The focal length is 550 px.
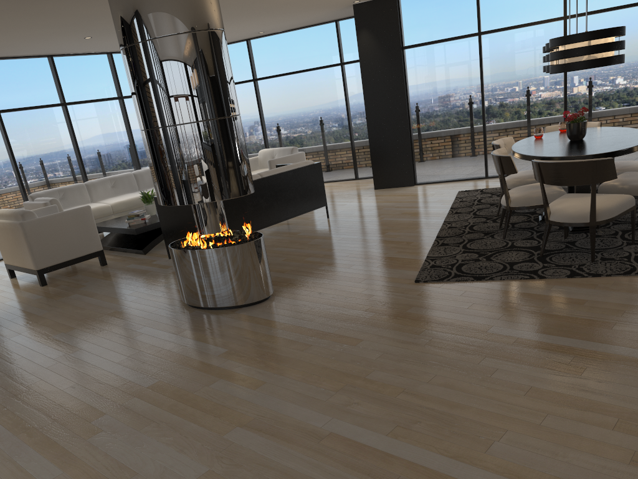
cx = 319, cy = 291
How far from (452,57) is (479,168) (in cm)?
165

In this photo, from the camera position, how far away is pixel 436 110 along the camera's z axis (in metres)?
8.32

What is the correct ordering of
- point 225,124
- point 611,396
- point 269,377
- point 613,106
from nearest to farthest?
point 611,396
point 269,377
point 225,124
point 613,106

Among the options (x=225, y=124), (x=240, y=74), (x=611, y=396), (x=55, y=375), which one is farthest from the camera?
(x=240, y=74)

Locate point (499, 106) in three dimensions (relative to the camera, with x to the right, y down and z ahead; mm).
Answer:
(2635, -2704, 8007)

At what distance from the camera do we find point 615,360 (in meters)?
2.87

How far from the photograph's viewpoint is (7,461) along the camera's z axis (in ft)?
9.33

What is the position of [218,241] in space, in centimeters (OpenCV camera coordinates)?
(-82, -42, 447)

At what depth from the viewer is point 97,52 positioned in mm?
8783

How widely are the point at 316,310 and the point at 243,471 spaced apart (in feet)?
6.26

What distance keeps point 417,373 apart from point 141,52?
297cm

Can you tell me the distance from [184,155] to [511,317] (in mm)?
2610

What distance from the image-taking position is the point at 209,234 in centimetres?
450

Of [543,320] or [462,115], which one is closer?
[543,320]

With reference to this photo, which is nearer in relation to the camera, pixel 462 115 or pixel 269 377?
pixel 269 377

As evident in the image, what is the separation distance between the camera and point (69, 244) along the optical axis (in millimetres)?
6383

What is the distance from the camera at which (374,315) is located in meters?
3.94

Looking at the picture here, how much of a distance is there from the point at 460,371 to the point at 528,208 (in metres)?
2.54

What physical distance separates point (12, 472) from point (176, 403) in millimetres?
860

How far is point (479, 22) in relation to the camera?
7660mm

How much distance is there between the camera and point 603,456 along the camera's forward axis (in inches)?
86.7

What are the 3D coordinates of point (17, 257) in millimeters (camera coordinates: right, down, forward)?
(-3513, -407, 6400)

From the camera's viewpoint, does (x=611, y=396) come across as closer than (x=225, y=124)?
Yes
